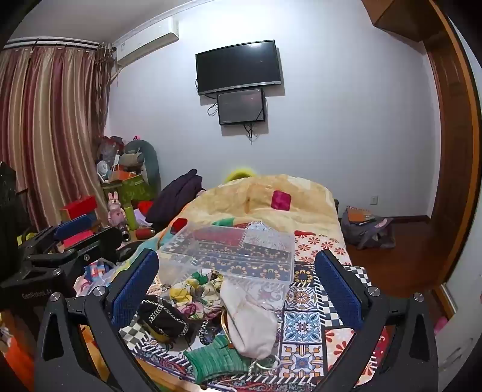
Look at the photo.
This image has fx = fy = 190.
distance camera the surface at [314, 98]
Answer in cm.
129.4

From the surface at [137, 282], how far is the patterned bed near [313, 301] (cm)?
32.2

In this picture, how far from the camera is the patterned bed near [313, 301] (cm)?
28.9

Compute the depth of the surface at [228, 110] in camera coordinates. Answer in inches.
56.9

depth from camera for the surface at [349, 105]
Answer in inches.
48.2

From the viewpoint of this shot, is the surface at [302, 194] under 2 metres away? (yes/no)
yes

